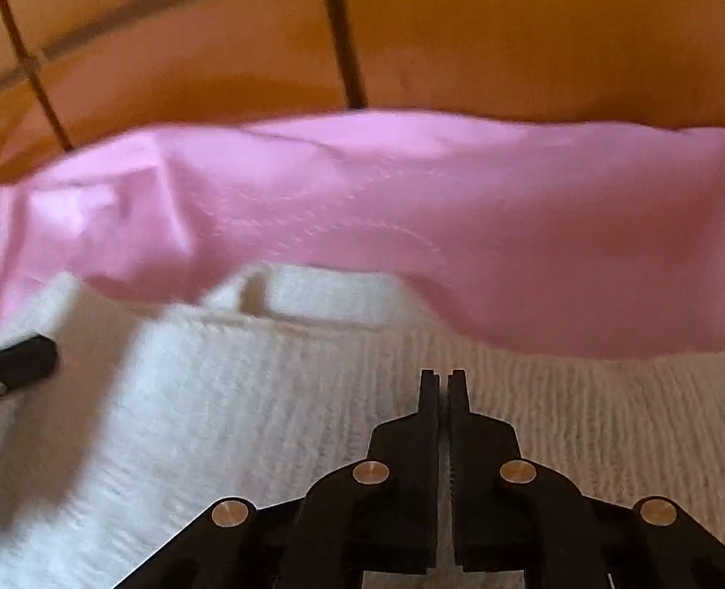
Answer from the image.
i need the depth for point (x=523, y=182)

~22.4 centimetres.

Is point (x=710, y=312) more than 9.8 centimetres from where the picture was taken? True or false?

True.

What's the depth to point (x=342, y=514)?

~7.2 centimetres.

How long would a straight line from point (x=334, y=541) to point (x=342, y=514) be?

~0.6 centimetres.

